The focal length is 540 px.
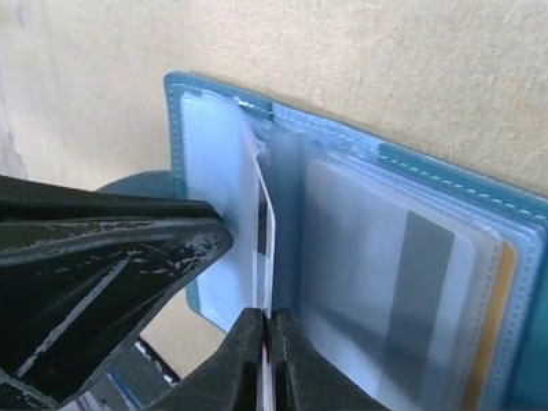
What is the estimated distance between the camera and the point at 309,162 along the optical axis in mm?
151

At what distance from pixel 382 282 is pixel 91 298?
0.089m

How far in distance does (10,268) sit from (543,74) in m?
0.137

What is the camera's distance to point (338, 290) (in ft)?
0.504

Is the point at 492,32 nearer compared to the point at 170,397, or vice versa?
the point at 170,397

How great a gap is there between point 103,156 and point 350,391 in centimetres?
23.9

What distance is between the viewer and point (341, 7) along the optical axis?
0.134m

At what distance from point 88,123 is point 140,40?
93 millimetres

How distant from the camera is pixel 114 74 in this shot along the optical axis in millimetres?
253

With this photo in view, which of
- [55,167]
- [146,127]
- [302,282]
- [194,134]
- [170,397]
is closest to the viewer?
[170,397]

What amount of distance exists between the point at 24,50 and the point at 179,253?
0.843 feet

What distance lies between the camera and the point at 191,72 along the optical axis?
0.197 m

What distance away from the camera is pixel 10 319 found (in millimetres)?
156

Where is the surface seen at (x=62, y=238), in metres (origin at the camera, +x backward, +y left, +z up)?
(-0.149, 0.059, -0.009)

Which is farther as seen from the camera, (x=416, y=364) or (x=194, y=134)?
(x=194, y=134)

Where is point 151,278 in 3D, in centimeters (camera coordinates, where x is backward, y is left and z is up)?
(-17.4, 4.0, -2.4)

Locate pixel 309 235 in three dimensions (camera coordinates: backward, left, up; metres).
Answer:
(-0.158, -0.010, -0.009)

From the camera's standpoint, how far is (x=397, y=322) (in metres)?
0.139

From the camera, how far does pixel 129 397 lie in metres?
0.373

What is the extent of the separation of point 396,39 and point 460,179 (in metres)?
0.034

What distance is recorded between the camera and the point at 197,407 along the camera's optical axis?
0.077m

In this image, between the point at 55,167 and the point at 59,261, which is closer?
the point at 59,261

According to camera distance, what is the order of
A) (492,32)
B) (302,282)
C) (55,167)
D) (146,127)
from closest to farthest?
(492,32)
(302,282)
(146,127)
(55,167)
